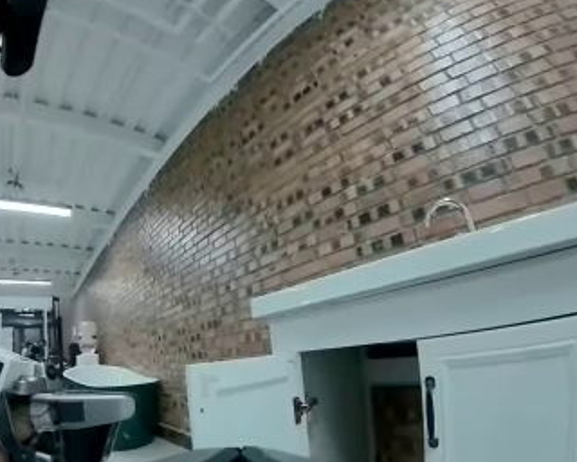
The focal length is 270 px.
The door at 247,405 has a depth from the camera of 432 mm.
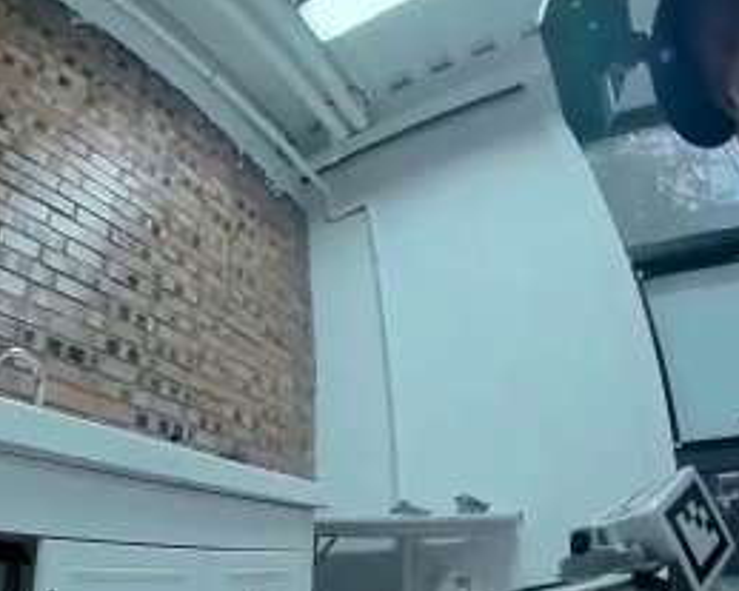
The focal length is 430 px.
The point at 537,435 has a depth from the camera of 1623 mm.
